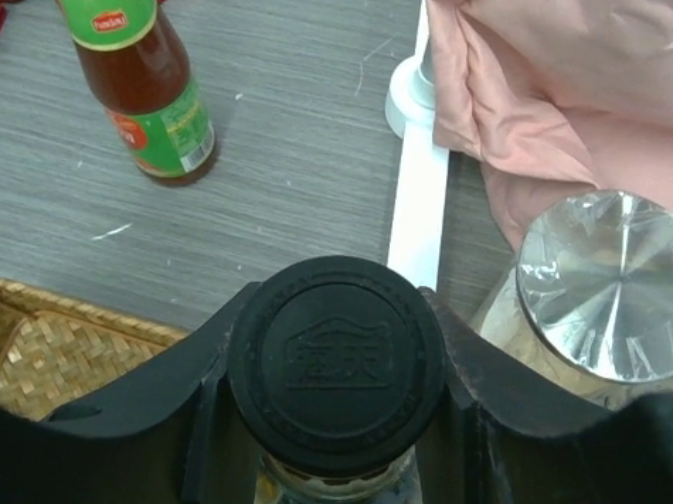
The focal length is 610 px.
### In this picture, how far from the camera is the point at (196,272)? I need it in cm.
approximately 36.9cm

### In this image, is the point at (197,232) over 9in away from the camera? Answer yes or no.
yes

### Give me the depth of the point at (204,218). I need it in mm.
approximately 382mm

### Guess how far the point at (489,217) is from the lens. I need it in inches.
approximately 15.0in

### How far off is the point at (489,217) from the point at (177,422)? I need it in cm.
approximately 33.0cm

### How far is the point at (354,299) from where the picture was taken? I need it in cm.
approximately 9.3cm

